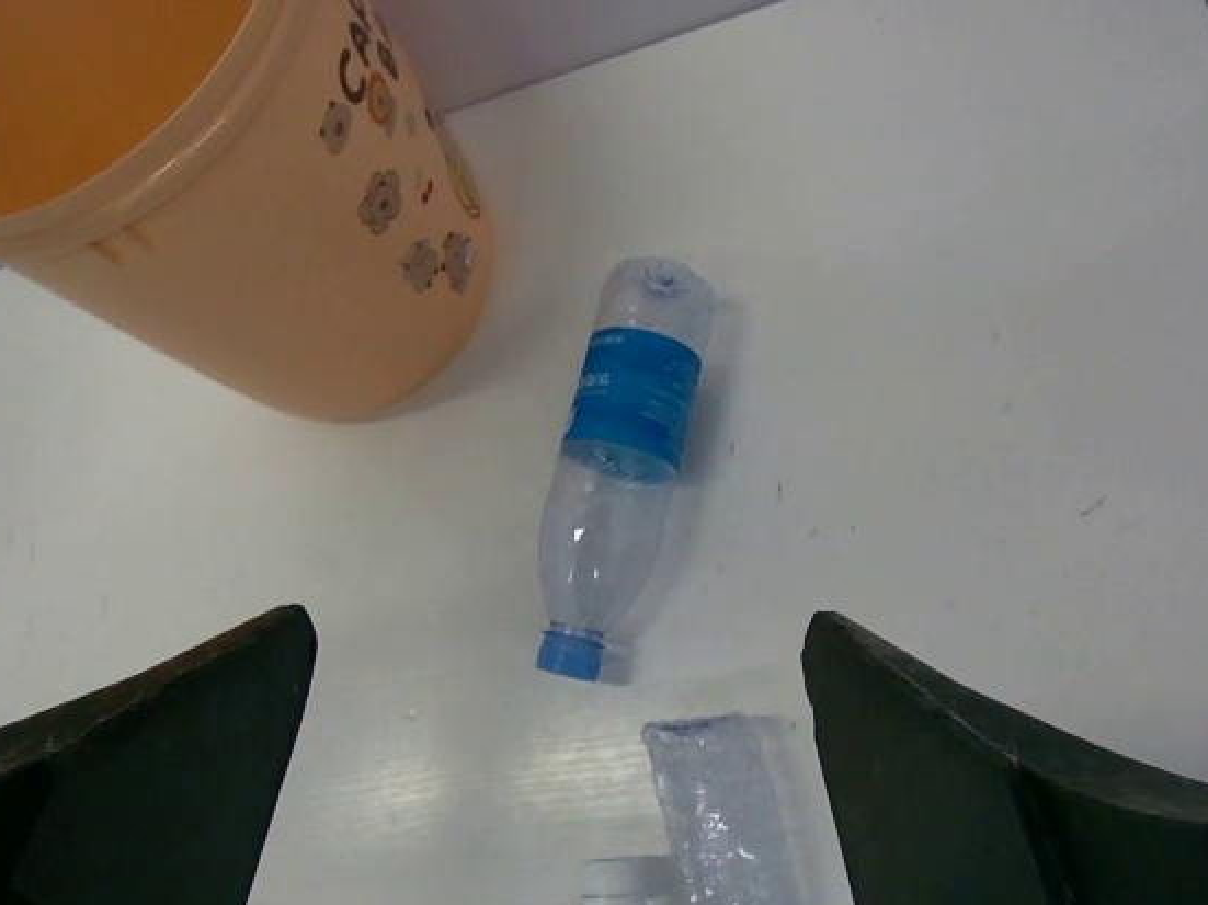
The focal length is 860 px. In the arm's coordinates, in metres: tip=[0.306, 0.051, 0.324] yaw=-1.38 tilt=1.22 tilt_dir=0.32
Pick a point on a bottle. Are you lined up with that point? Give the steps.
Bottle: pixel (623, 439)
Spot straight below the gripper: (787, 744)
Offset right in the image ≈ -0.061 m
Offset up in the image ≈ 0.143 m
Image right, in the arm's axes = (cos(yaw), sin(yaw)) = (cos(-1.38), sin(-1.38)) = (0.190, -0.982)
Image up, in the arm's axes = (-sin(yaw), cos(yaw)) = (0.982, 0.190)
Move = offset right · image right + offset up · image up = -0.061 · (0.190, -0.982) + 0.143 · (0.982, 0.190) = (0.129, 0.087) m
Target = tip + move = (0.306, 0.051) + (0.129, 0.087) = (0.435, 0.138) m
Distance to move = √(0.129² + 0.087²) = 0.156 m
Lined up (within 0.02 m)? 0.156 ≥ 0.02, so no
